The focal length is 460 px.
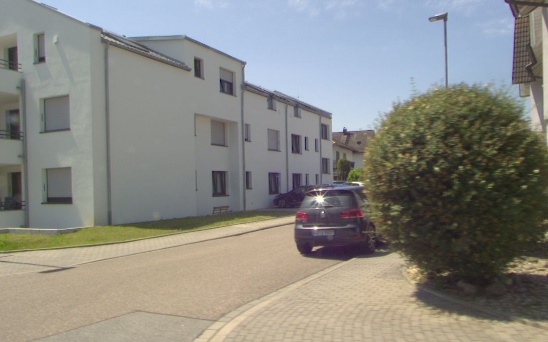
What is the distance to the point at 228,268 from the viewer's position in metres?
8.91

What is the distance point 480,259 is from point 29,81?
2041cm

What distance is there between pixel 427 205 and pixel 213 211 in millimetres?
22091

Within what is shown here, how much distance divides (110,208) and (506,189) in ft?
55.3

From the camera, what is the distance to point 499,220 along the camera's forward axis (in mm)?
5087

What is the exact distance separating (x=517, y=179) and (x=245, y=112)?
24402mm

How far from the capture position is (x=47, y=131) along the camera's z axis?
20.0 meters

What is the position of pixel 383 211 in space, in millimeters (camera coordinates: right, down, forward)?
(1398, 489, 5780)

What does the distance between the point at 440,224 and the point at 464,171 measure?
718mm

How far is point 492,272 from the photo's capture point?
5754mm

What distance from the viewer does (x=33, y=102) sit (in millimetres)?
20399

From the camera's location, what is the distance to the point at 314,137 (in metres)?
38.2

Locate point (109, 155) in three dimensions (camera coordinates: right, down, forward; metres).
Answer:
(-6.64, -0.58, 19.20)

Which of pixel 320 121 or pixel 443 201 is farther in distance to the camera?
pixel 320 121

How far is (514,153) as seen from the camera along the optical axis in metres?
5.20

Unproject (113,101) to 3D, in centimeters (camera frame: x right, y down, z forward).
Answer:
(-663, -277, 1968)

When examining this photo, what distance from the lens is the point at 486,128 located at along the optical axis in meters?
5.28

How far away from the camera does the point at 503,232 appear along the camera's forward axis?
16.9 feet

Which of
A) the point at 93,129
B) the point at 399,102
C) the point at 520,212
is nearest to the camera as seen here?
the point at 520,212

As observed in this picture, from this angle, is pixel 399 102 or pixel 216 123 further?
pixel 216 123

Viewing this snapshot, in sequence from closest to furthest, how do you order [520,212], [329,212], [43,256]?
[520,212]
[329,212]
[43,256]

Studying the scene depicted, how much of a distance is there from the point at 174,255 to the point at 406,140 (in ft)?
23.2

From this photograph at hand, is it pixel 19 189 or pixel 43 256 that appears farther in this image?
pixel 19 189
